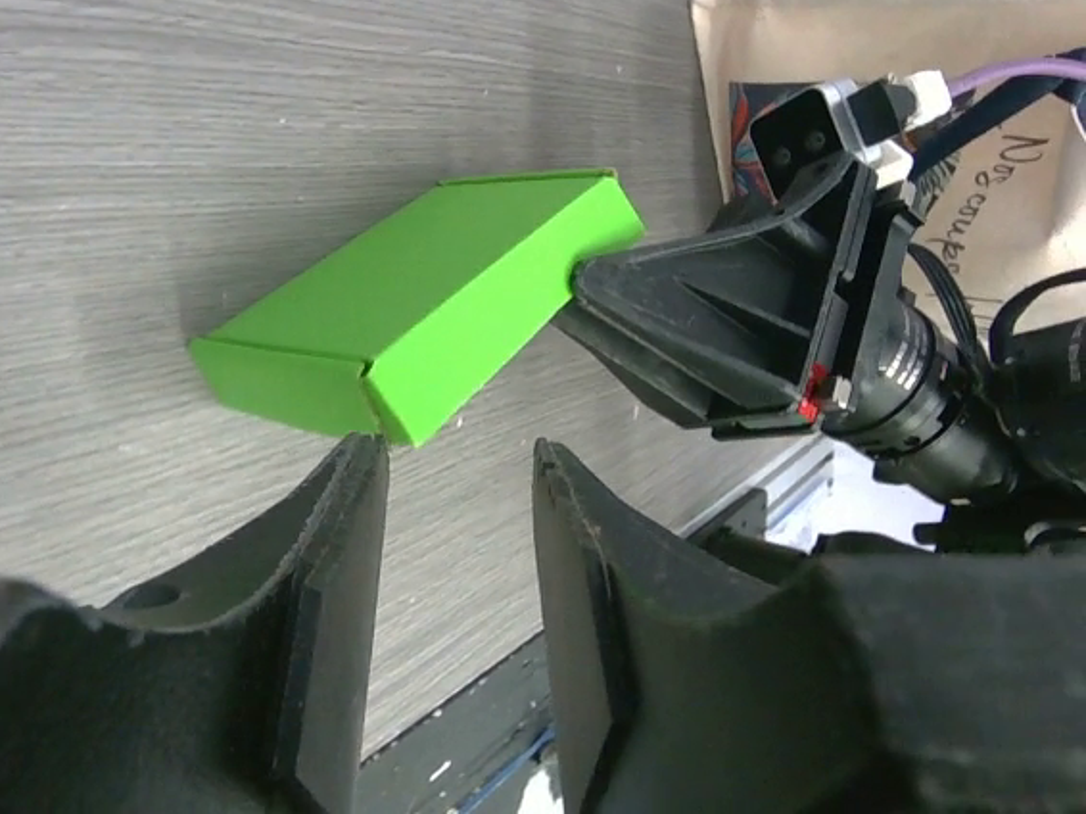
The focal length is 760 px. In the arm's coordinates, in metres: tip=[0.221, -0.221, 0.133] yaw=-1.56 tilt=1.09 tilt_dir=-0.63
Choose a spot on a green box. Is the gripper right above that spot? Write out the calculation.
Green box: pixel (377, 342)
Spot straight below the gripper: (160, 393)
Error right in the image ≈ 0.019 m
Error up in the image ≈ 0.018 m
Image right, in the arm's axes = (cos(yaw), sin(yaw)) = (cos(-1.56), sin(-1.56)) = (0.011, -1.000)
Image up, in the arm's axes = (-sin(yaw), cos(yaw)) = (1.000, 0.011)
Move = error right × image right + error up × image up = 0.019 × (0.011, -1.000) + 0.018 × (1.000, 0.011) = (0.018, -0.019) m
Target = tip + move = (0.221, -0.221) + (0.018, -0.019) = (0.239, -0.240) m
Length of the move = √(0.018² + (-0.019)²) = 0.026 m
Lined up (within 0.02 m)? 0.026 ≥ 0.02, so no
